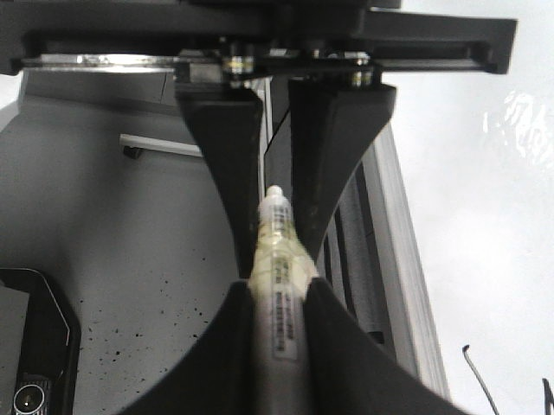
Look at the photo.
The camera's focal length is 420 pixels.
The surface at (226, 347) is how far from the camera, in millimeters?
It's about 81mm away.

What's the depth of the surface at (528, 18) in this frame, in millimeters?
Its depth is about 355mm.

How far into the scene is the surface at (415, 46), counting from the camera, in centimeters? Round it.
The surface at (415, 46) sits about 13cm away.

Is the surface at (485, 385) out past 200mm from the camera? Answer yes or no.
Yes.

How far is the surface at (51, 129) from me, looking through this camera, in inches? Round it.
Estimated at 45in.

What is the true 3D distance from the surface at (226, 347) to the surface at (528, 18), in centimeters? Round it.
Best guess: 39cm.

